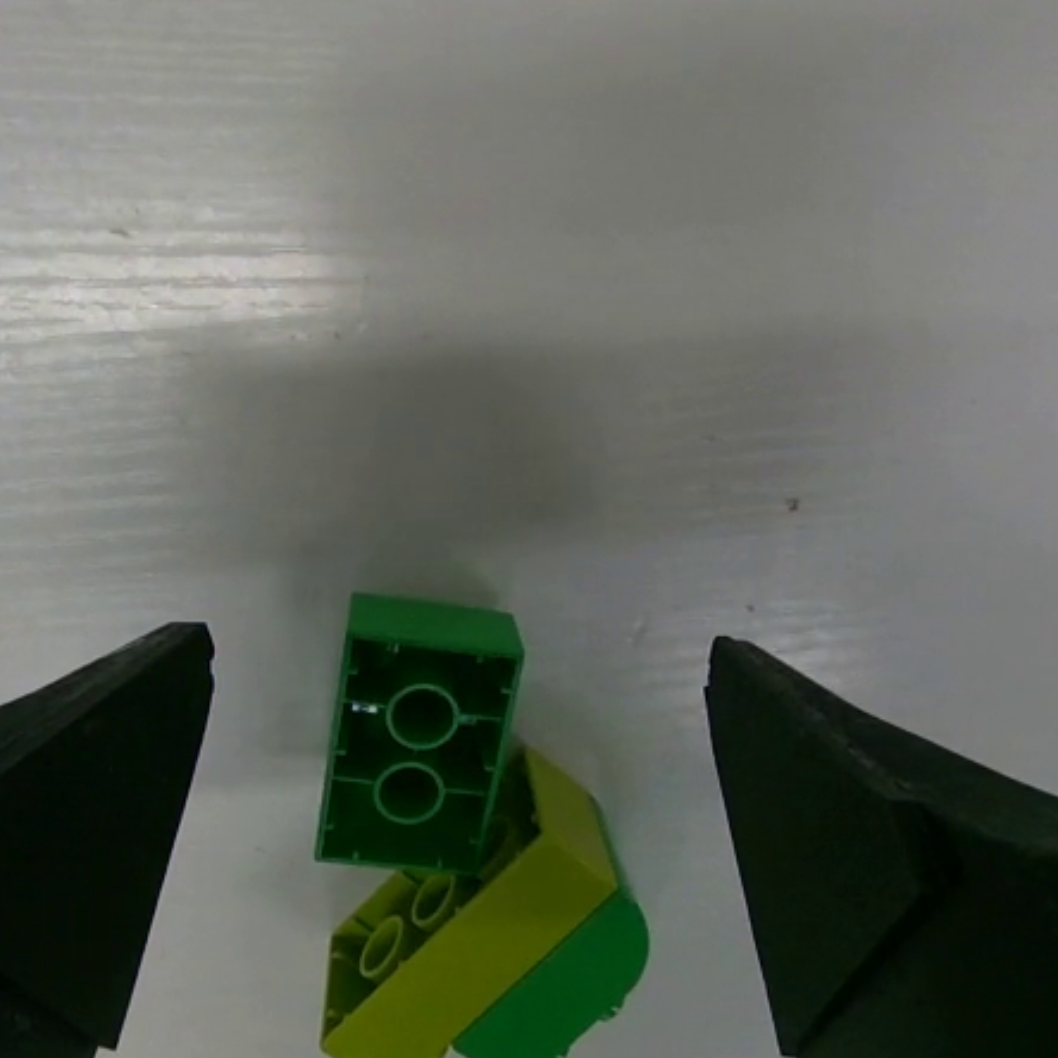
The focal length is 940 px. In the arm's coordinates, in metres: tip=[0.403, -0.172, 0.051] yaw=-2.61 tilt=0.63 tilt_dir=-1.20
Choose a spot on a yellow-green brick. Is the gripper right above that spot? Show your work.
Yellow-green brick: at (456, 935)
Where the gripper would land: (444, 615)
Offset right in the image ≈ 0.001 m
Offset up in the image ≈ -0.059 m
Image right, in the arm's axes = (cos(yaw), sin(yaw)) = (cos(-2.61), sin(-2.61)) = (-0.862, -0.507)
Image up, in the arm's axes = (-sin(yaw), cos(yaw)) = (0.507, -0.862)
Move = offset right × image right + offset up × image up = 0.001 × (-0.862, -0.507) + (-0.059) × (0.507, -0.862) = (-0.031, 0.050) m
Goal = tip + move = (0.403, -0.172) + (-0.031, 0.050) = (0.372, -0.122) m
Length of the move = √((-0.031)² + 0.050²) = 0.059 m
Lined up (within 0.02 m)? 0.059 ≥ 0.02, so no
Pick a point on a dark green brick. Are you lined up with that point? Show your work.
Dark green brick: at (420, 732)
Where the gripper would land: (444, 615)
Offset right in the image ≈ -0.005 m
Offset up in the image ≈ -0.022 m
Image right, in the arm's axes = (cos(yaw), sin(yaw)) = (cos(-2.61), sin(-2.61)) = (-0.862, -0.507)
Image up, in the arm's axes = (-sin(yaw), cos(yaw)) = (0.507, -0.862)
Move = offset right × image right + offset up × image up = -0.005 × (-0.862, -0.507) + (-0.022) × (0.507, -0.862) = (-0.007, 0.021) m
Goal = tip + move = (0.403, -0.172) + (-0.007, 0.021) = (0.396, -0.151) m
Length of the move = √((-0.007)² + 0.021²) = 0.022 m
Lined up (within 0.02 m)? 0.022 ≥ 0.02, so no
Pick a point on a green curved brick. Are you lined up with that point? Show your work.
Green curved brick: at (575, 1006)
Where the gripper would land: (444, 615)
Offset right in the image ≈ 0.024 m
Offset up in the image ≈ -0.078 m
Image right, in the arm's axes = (cos(yaw), sin(yaw)) = (cos(-2.61), sin(-2.61)) = (-0.862, -0.507)
Image up, in the arm's axes = (-sin(yaw), cos(yaw)) = (0.507, -0.862)
Move = offset right × image right + offset up × image up = 0.024 × (-0.862, -0.507) + (-0.078) × (0.507, -0.862) = (-0.060, 0.055) m
Goal = tip + move = (0.403, -0.172) + (-0.060, 0.055) = (0.343, -0.117) m
Length of the move = √((-0.060)² + 0.055²) = 0.081 m
Lined up (within 0.02 m)? 0.081 ≥ 0.02, so no
